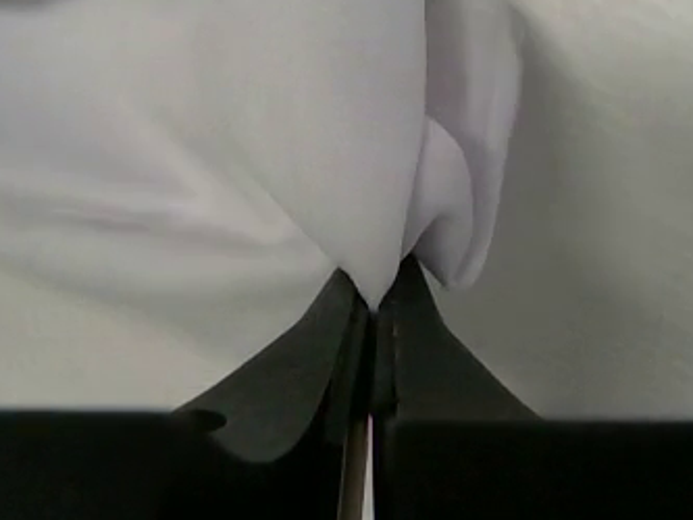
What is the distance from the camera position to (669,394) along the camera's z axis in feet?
0.643

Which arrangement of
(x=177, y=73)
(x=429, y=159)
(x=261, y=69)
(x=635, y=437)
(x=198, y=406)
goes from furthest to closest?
(x=177, y=73), (x=261, y=69), (x=429, y=159), (x=198, y=406), (x=635, y=437)

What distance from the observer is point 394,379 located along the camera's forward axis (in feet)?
0.291

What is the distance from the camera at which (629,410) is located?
202mm

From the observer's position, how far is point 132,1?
0.706ft

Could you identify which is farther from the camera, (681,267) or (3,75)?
(3,75)

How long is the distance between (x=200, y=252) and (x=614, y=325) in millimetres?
114

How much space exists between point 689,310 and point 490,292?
49 millimetres

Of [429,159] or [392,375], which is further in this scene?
[429,159]

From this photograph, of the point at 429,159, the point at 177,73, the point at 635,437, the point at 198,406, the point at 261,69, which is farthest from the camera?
the point at 177,73

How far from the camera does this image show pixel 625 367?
0.199m

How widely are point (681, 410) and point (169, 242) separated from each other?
144mm

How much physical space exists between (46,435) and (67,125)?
8.48 inches

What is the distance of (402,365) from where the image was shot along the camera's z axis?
0.092 meters

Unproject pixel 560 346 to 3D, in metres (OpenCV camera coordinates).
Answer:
(0.054, 0.022, 0.204)

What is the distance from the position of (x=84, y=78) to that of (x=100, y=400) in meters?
0.105

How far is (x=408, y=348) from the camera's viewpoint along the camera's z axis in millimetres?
98

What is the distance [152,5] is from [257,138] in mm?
48

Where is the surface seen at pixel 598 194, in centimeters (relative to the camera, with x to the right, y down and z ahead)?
(6.0, -1.5, 18.9)

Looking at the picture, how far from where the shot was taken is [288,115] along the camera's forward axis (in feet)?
0.630

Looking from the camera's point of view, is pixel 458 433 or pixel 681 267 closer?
pixel 458 433

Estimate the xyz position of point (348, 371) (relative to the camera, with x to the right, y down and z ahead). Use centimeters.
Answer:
(0.0, 1.2, 9.3)

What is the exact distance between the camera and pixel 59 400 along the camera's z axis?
282 mm
